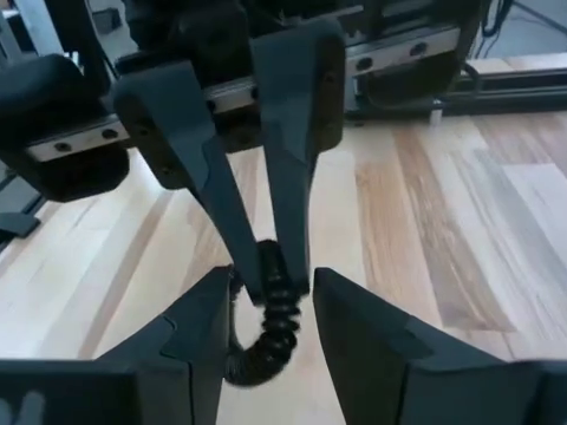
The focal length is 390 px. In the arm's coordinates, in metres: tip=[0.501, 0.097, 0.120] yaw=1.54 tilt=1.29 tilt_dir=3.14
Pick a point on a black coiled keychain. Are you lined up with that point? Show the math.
Black coiled keychain: pixel (274, 352)
Spot straight below the gripper: (271, 280)
Error right in the picture ≈ 0.000 m
Error up in the picture ≈ -0.018 m
Picture right, in the arm's axes = (cos(yaw), sin(yaw)) = (cos(1.54), sin(1.54)) = (0.031, 1.000)
Picture up, in the arm's axes = (-sin(yaw), cos(yaw)) = (-1.000, 0.031)
Move = error right × picture right + error up × picture up = 0.000 × (0.031, 1.000) + (-0.018) × (-1.000, 0.031) = (0.018, -0.001) m
New position = tip + move = (0.501, 0.097) + (0.018, -0.001) = (0.519, 0.096) m
Distance to move = √(0.018² + (-0.001)²) = 0.018 m
Lined up (within 0.02 m)? 0.018 < 0.02, so yes
